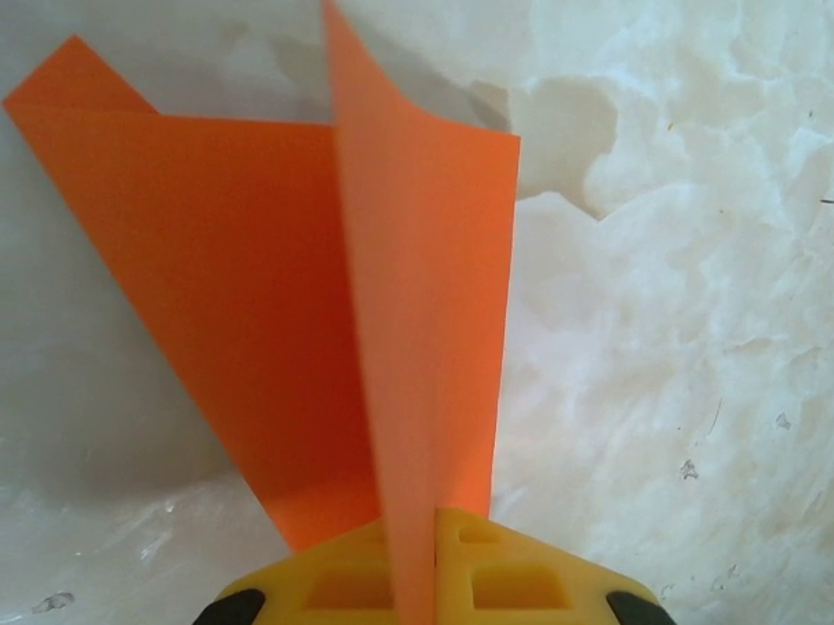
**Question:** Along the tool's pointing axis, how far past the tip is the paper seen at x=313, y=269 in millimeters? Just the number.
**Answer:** 22

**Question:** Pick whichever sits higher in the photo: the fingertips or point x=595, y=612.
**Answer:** the fingertips

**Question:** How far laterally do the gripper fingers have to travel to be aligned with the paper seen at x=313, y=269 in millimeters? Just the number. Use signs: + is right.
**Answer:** -22

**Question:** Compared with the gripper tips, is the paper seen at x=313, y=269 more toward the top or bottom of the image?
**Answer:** top

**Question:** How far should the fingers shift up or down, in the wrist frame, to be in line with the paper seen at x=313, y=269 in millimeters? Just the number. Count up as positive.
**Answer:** 40

